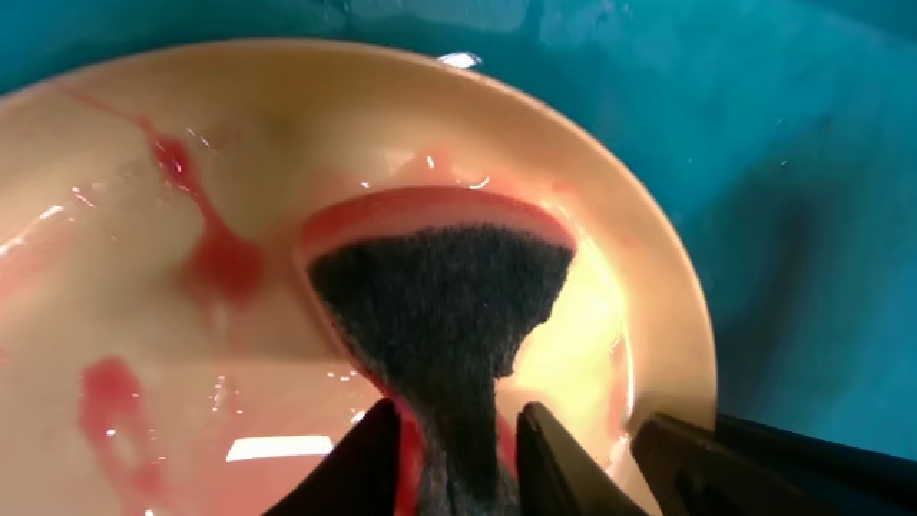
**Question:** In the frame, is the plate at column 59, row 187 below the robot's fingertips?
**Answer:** no

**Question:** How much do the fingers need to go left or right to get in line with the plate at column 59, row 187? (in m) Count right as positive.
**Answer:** -0.074

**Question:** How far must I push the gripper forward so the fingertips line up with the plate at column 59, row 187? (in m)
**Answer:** 0.012

